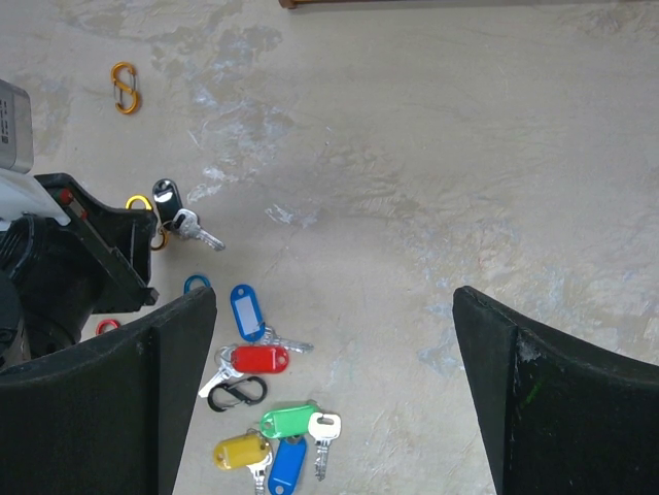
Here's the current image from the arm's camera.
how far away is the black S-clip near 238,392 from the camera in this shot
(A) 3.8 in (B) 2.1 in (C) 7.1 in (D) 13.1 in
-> D
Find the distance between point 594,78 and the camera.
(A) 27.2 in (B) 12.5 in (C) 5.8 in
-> B
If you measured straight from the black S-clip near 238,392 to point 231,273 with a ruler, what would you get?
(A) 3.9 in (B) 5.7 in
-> A
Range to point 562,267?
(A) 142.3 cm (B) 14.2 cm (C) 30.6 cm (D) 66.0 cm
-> C
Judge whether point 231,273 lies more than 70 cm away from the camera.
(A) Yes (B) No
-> B
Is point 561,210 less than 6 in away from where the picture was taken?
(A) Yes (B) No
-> B
